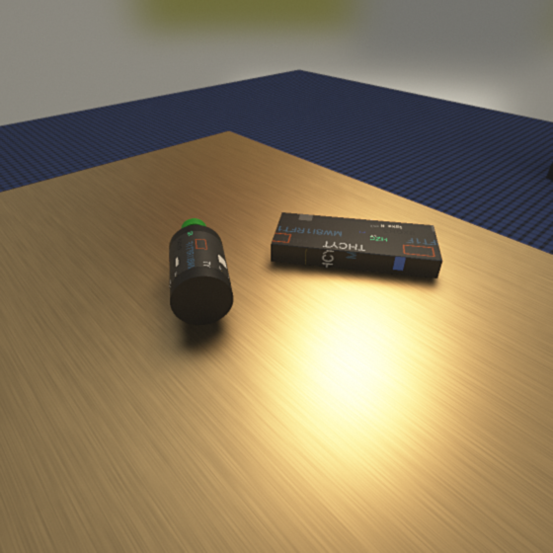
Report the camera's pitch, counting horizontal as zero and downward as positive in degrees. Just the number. 37
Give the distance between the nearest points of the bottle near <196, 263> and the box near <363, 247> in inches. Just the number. 2.1
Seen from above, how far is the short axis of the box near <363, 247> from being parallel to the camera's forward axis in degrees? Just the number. 10
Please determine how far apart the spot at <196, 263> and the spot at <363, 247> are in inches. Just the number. 7.5
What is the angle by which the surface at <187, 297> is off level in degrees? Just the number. 90
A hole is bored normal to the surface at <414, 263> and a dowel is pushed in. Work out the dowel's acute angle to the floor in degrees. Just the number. 2
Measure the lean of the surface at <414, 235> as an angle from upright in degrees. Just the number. 90
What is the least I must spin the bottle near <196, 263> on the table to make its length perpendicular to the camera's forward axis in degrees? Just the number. 78
